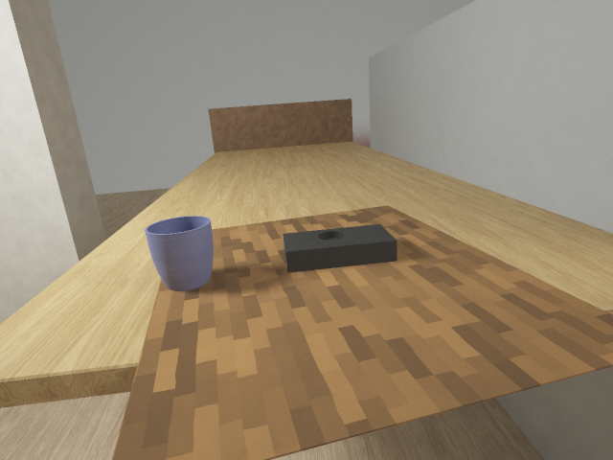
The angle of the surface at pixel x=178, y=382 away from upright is 90°.
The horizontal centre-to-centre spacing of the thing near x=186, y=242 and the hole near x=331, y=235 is 19.2 cm.
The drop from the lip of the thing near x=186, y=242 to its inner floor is 7.2 cm.
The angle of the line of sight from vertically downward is 72°.
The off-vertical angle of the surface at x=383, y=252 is 0°.
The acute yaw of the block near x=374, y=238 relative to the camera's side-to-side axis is 6°.
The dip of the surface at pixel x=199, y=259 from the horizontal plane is 83°.
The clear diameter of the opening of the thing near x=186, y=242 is 7.0 cm.
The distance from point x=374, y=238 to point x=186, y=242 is 23.5 cm.
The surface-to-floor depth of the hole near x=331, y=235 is 0.9 cm.
